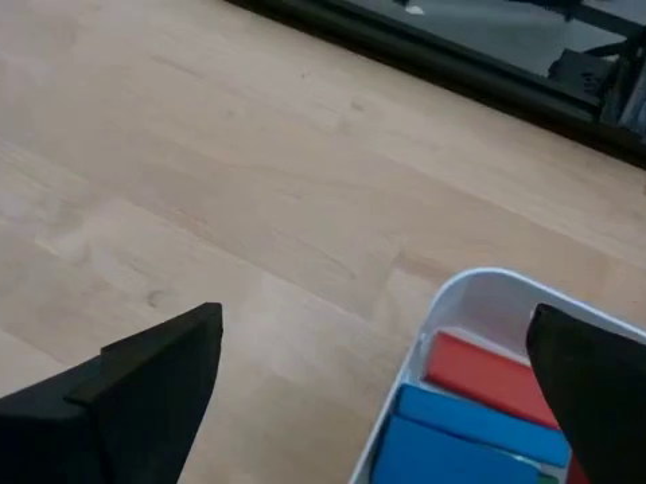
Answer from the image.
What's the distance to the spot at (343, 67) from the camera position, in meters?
0.288 meters from the camera.

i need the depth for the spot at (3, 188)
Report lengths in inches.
It's 10.6 inches away.

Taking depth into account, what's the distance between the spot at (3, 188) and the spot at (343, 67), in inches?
My estimate is 8.9 inches.

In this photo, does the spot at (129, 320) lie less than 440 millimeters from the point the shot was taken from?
Yes

